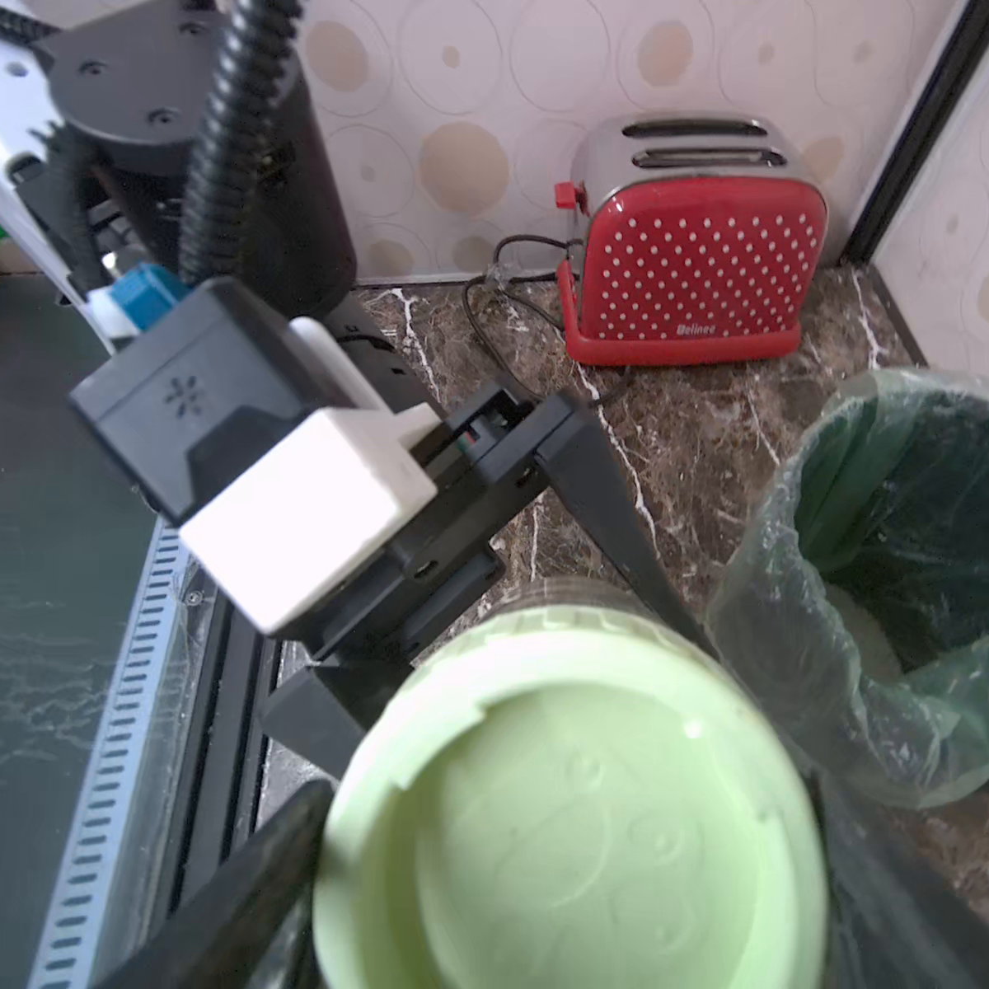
estimated width of the red polka-dot toaster	24 cm
estimated 3D distance, the red polka-dot toaster located at (697, 203) to the pale green lid located at (570, 826)	53 cm
closest between the pale green lid and the red polka-dot toaster	The pale green lid
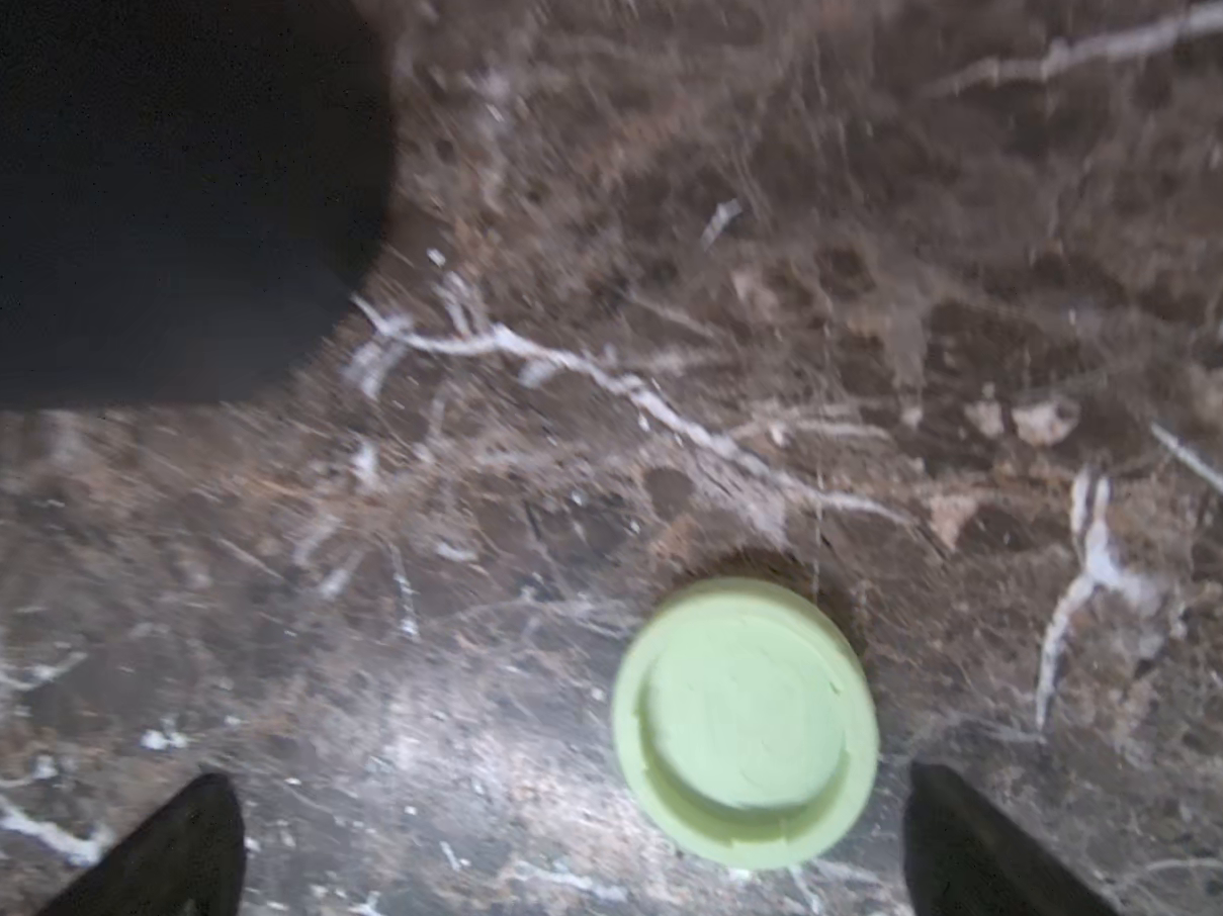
estimated width of the pale green lid	8 cm
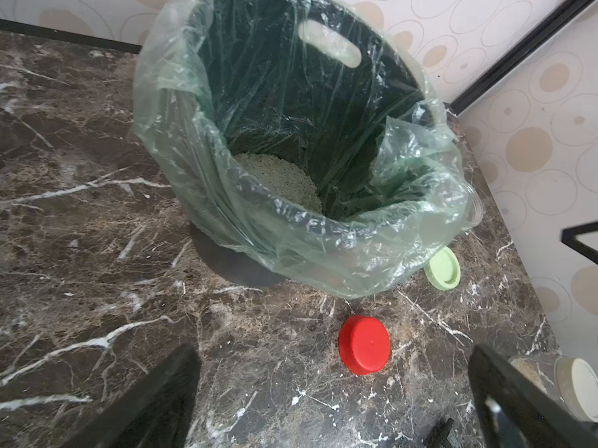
estimated width of the red lid	7 cm
